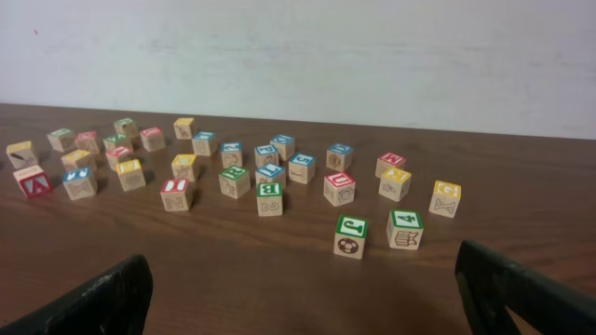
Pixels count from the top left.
With the gripper camera fixed, should the yellow-topped cube @ (394, 186) be shifted right or left to centre it horizontally? Format: JSON
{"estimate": "left"}
width of the yellow-topped cube @ (394, 186) more than 9cm? Format: JSON
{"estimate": false}
What displacement of the yellow block @ (445, 189), in camera-frame left/right, up/down and forward/back, would make it coincide with the yellow-topped cube @ (394, 186)? Measure in cm. Count right and down and forward as positive. Format: JSON
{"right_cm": -5.7, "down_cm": -0.2, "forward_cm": 2.1}
